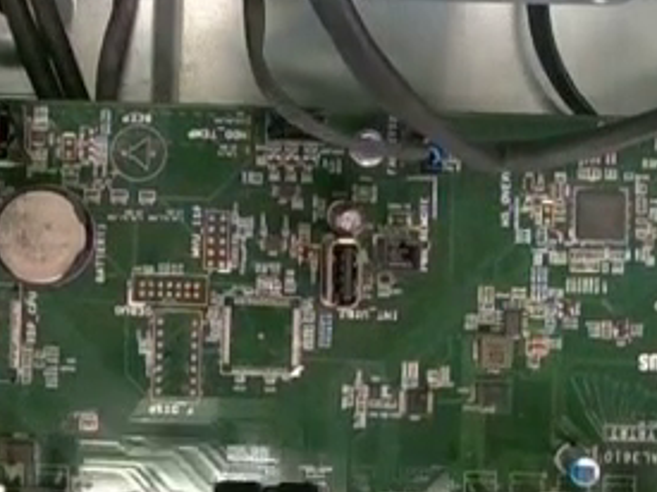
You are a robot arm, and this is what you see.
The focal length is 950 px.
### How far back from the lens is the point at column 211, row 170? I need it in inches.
Roughly 8.2 in from the viewpoint.

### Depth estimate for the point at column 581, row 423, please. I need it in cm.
That's 21.8 cm.

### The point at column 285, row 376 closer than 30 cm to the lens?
Yes.

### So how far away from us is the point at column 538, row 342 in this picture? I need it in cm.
I'd estimate 21.6 cm.

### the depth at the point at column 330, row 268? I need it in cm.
Close to 20.1 cm.

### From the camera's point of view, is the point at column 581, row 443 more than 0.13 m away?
Yes.

